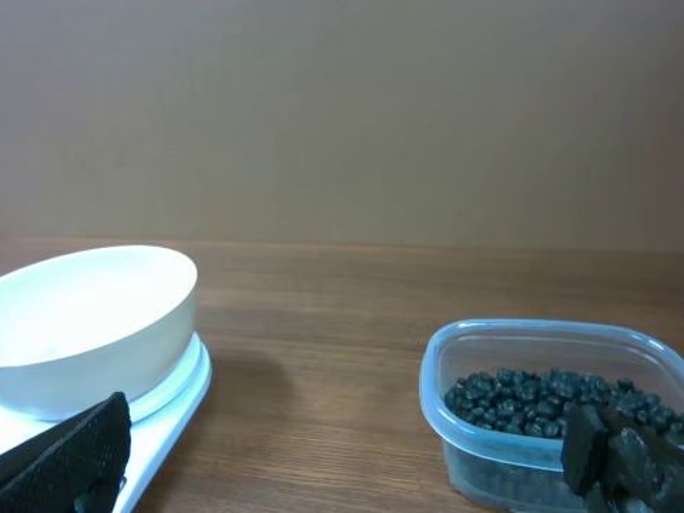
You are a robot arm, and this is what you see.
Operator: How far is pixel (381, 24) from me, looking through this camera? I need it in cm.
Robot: 52.2 centimetres.
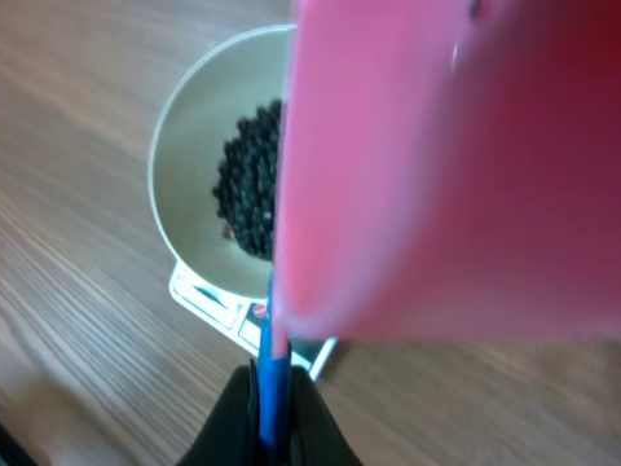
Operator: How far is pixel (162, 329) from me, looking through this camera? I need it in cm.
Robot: 38.7 centimetres.
